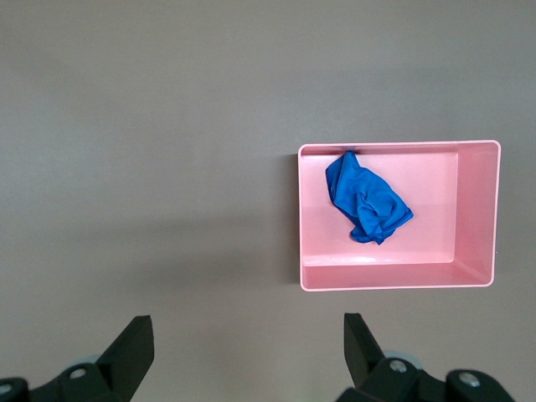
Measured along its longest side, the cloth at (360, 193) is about 17.1 centimetres.
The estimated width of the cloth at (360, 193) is 9.4 centimetres.
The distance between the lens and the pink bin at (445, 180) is 61.3 centimetres.
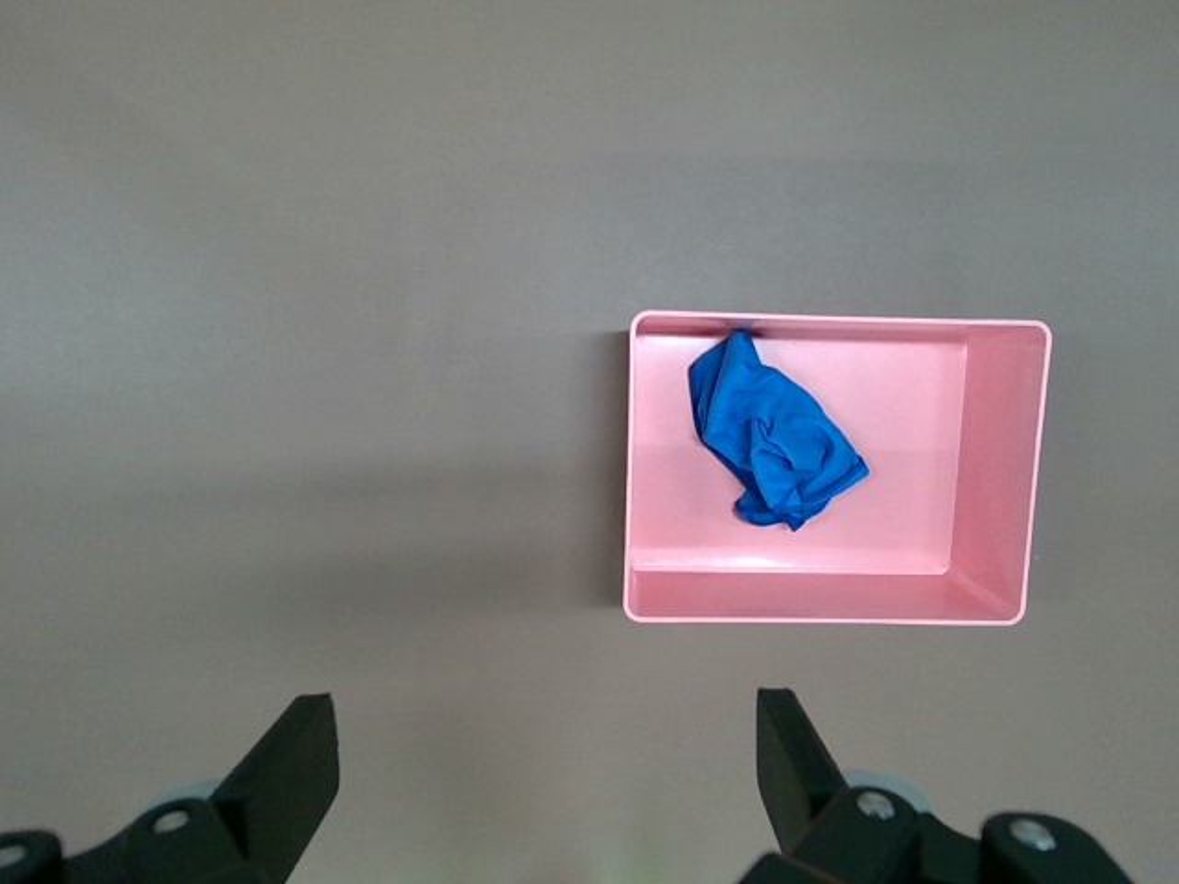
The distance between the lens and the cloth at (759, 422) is 59.4 centimetres.
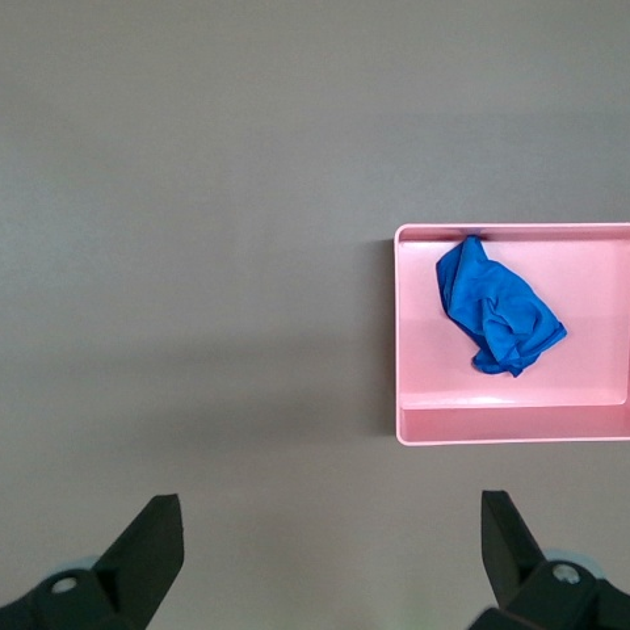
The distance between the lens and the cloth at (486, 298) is 59.7 centimetres.
